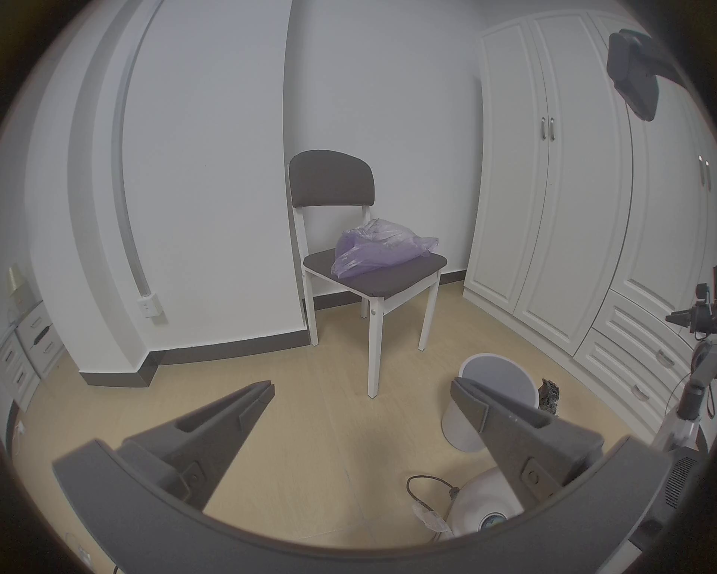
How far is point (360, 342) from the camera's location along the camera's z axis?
89.6 cm

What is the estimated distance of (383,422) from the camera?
546 millimetres

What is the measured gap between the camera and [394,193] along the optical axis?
3.302 ft

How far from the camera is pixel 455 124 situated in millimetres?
918

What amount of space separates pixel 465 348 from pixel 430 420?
1.397 ft

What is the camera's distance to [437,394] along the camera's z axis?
628 millimetres

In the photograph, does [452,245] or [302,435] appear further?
[452,245]

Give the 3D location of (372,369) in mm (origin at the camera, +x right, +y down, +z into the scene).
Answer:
(47, 249, 567)

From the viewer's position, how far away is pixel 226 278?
0.64 m

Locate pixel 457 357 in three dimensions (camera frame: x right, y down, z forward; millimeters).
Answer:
(448, 311, 782)

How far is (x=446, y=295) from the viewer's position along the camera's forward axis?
1.29 m

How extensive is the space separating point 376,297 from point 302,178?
0.46 m

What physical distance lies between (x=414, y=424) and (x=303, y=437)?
355mm

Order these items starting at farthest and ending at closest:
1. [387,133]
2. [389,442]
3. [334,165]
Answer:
[387,133] > [334,165] > [389,442]

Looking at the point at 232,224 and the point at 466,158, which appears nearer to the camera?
the point at 232,224

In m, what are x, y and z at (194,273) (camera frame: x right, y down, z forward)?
(-0.604, -0.054, 0.585)

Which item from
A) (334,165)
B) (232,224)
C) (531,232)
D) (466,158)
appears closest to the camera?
(232,224)

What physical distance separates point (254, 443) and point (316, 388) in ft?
0.95

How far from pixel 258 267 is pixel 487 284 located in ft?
3.99

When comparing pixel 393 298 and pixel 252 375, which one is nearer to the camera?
pixel 393 298

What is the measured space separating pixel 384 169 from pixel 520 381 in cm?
108.0

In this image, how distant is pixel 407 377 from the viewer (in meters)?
0.71

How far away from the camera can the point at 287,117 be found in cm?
66.3
